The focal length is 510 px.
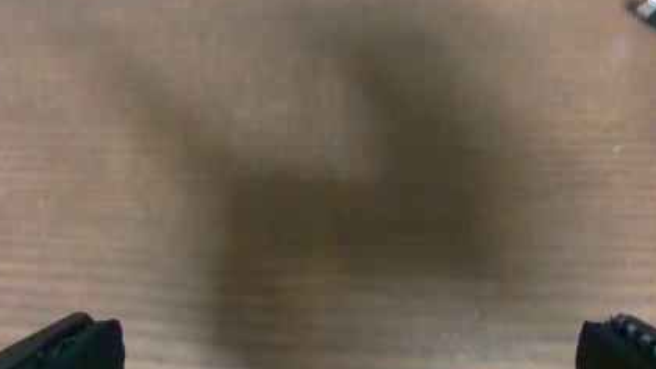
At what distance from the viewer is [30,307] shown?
20.0 centimetres

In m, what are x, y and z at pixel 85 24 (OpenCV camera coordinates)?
(-0.107, -0.071, 0.227)

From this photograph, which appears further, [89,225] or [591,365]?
[89,225]

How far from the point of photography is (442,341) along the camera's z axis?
0.183 metres

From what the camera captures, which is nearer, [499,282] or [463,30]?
[499,282]

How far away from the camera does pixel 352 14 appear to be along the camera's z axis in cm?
21.7

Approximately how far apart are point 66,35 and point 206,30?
6.3 centimetres

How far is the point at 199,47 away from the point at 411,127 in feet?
0.320

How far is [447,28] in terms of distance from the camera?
212 mm

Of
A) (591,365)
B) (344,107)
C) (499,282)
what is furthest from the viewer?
(344,107)

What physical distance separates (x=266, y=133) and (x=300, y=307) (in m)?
0.070

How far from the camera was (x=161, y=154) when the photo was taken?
20.9cm

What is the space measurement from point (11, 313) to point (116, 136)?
77 mm

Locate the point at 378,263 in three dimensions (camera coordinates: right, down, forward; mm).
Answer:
(19, 29, 192)

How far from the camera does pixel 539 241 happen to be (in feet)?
0.618

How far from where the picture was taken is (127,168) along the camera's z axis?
0.210 metres

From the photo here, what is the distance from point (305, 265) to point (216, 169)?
5.3 cm

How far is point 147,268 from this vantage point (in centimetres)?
19.9

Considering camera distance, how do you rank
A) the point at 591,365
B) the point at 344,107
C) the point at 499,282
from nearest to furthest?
the point at 591,365, the point at 499,282, the point at 344,107

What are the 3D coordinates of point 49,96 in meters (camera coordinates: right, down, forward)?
(-0.119, -0.038, 0.220)

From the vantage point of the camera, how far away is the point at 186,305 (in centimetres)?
19.5

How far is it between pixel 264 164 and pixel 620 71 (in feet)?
0.495

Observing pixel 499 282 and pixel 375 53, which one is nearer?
pixel 499 282
